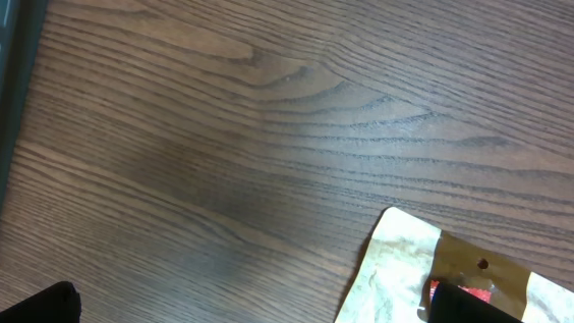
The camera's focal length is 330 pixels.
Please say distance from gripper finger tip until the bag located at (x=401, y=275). 18.9cm
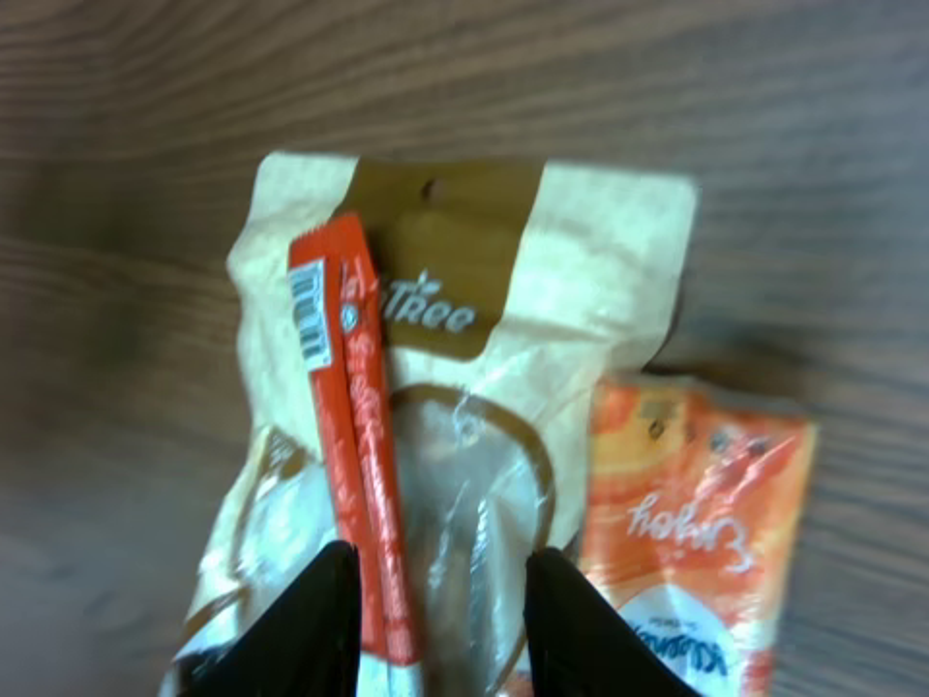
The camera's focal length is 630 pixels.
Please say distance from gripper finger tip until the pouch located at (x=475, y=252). 10.9cm
